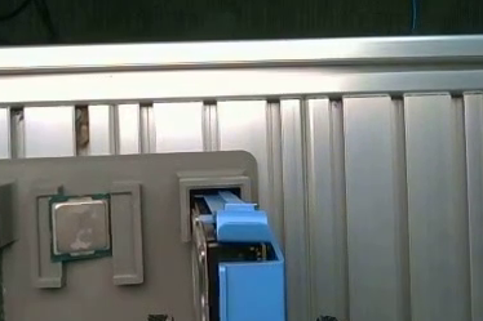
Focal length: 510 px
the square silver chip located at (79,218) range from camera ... 0.296 m
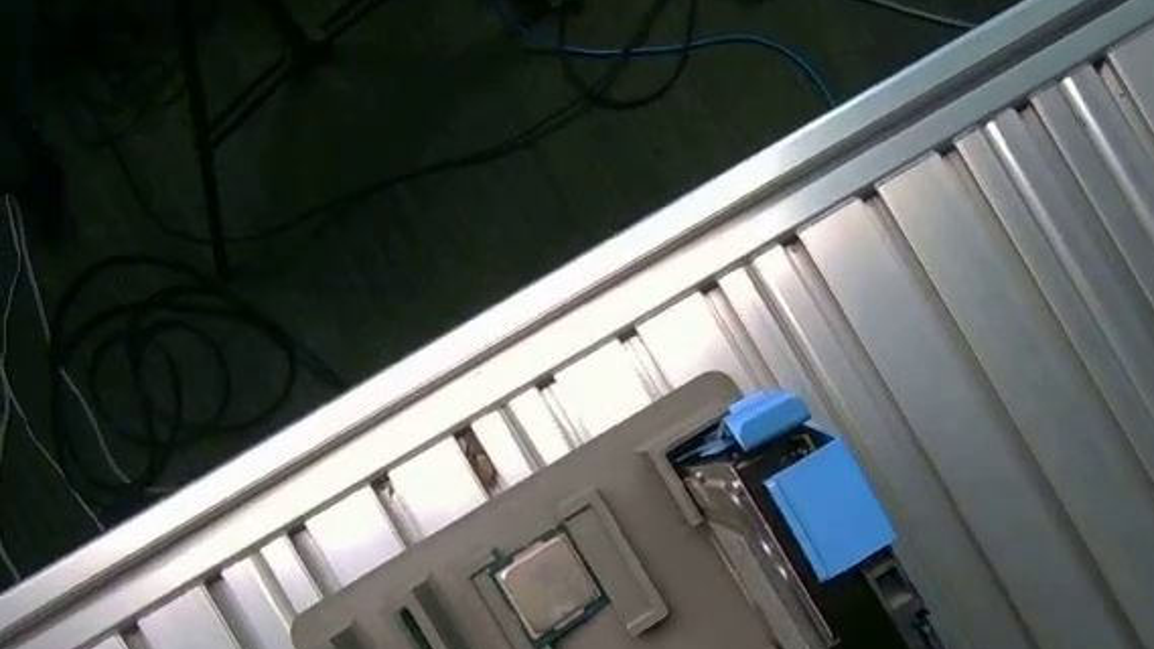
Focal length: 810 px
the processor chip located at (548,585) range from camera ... 0.315 m
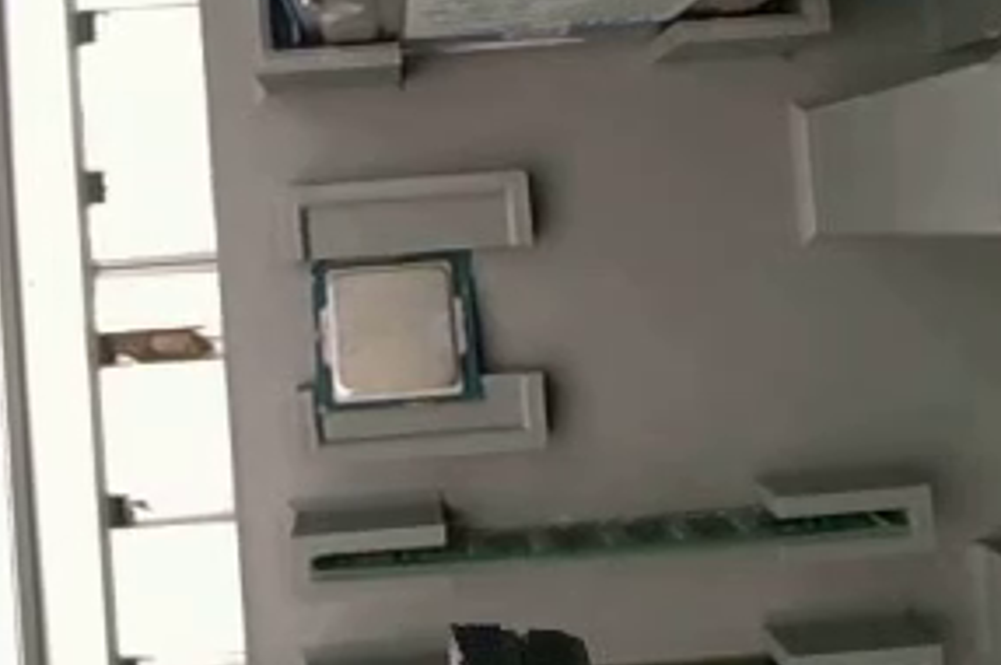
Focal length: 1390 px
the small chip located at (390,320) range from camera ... 0.324 m
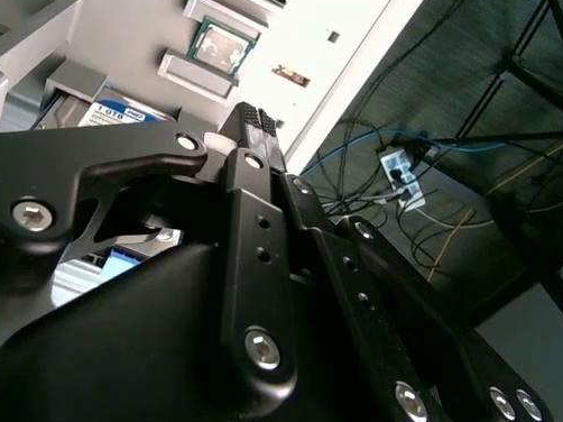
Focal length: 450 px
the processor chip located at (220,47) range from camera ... 0.311 m
